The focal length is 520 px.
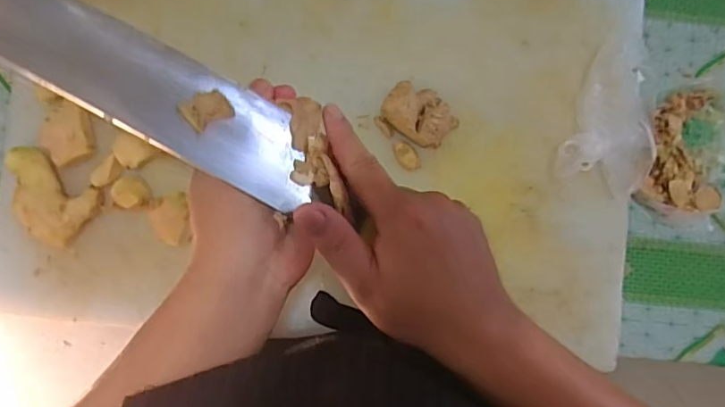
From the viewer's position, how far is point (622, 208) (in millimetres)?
500

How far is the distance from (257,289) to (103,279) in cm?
26.9

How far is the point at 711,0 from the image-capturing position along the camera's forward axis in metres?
0.534

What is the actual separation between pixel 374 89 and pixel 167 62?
0.275m

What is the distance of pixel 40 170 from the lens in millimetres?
461

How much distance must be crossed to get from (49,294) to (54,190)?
0.321ft

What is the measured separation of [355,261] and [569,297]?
1.010ft

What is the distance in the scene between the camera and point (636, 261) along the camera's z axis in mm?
520

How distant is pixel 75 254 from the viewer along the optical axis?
0.476 metres

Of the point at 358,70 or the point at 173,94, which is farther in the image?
the point at 358,70

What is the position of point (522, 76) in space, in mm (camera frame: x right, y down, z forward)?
(156, -124, 504)

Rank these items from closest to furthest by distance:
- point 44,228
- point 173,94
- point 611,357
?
point 173,94, point 44,228, point 611,357

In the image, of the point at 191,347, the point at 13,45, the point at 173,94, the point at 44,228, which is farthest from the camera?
the point at 44,228

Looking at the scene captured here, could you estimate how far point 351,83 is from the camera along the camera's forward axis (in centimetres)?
50.0

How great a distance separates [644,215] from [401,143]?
0.845ft

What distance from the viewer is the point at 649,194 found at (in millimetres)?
503

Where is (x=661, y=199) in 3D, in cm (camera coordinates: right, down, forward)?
(28.9, -0.4, 50.1)

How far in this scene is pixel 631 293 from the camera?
1.708 feet

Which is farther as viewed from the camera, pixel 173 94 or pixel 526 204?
pixel 526 204

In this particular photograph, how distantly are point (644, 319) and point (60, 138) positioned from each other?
582mm

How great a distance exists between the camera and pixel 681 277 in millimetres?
528

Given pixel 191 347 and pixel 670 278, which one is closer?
pixel 191 347

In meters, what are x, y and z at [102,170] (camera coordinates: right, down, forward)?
(-0.237, -0.030, 0.469)
